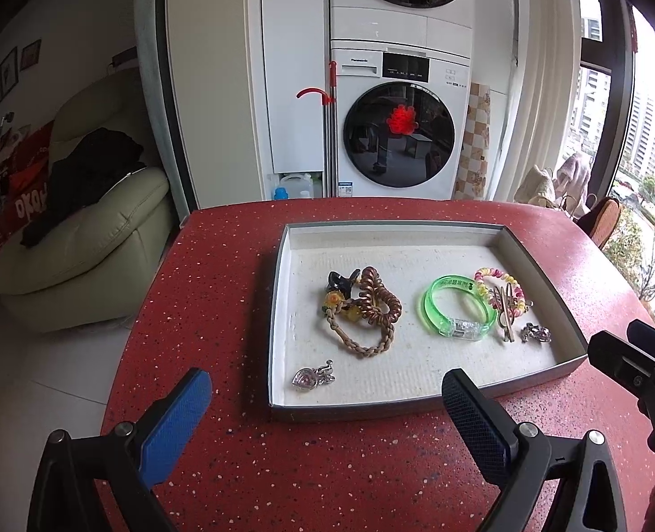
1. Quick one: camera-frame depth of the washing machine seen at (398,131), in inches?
The depth is 42.0 in.
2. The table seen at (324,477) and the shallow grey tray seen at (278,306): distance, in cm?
That's roughly 14.5 cm.
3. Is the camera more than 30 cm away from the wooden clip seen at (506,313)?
no
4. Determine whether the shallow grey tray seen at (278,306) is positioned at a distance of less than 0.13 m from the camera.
no
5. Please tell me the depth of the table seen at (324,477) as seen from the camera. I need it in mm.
147 mm, roughly.
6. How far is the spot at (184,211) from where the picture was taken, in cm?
Close to 98.2 cm.
